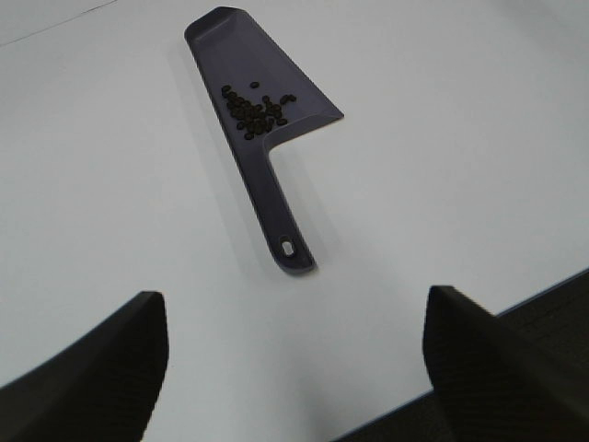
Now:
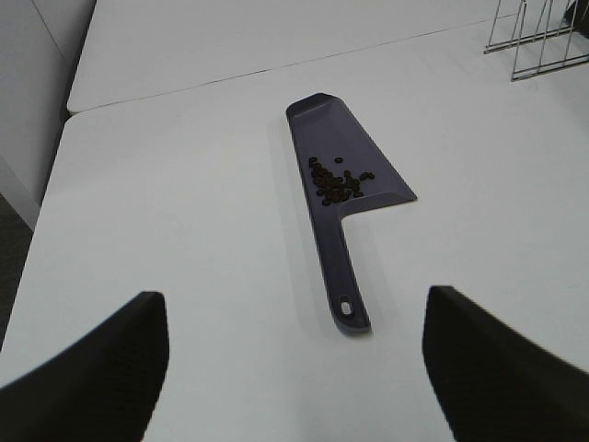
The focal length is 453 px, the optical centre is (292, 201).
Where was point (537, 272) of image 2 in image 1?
[471, 174]
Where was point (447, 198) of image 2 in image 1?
[374, 110]
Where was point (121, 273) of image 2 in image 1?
[32, 256]
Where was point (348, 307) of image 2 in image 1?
[289, 246]
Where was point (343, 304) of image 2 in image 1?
[284, 244]
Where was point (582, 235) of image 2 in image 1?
[510, 128]
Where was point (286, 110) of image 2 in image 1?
[185, 33]
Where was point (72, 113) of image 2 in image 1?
out of view
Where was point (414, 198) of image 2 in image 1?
[341, 116]
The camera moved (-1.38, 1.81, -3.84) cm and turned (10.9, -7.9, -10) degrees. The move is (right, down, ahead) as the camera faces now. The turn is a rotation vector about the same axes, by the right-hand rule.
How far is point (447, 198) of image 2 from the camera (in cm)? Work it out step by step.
Match in image 1: (374, 110)
Lens distortion: small
With the camera's turn undone = (374, 110) rotated by (-10.9, 7.9, 10) degrees = (446, 217)
Shift in y = 217 - 198 = 19 px
Pixels from centre = 217 - 201 = 16 px
Depth = (focal length * move down - pixels from centre * move ahead) / shift = (453 * 1.81 - 16 * (-3.84)) / 19 = (819.93 - (-61.44)) / 19 = 881.37 / 19 = 46.4 cm
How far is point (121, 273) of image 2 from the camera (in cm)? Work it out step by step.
Match in image 1: (32, 256)
Lens distortion: small
With the camera's turn undone = (32, 256) rotated by (-10.9, 7.9, 10) degrees = (90, 299)
Shift in x = 90 - 121 = -31 px
Pixels from centre = 90 - 292 = -202 px
Depth = (focal length * move right - pixels from centre * move ahead) / shift = (453 * (-1.38) - (-202) * (-3.84)) / (-31) = (-625.14 - 775.68) / (-31) = -1400.82 / (-31) = 45.2 cm
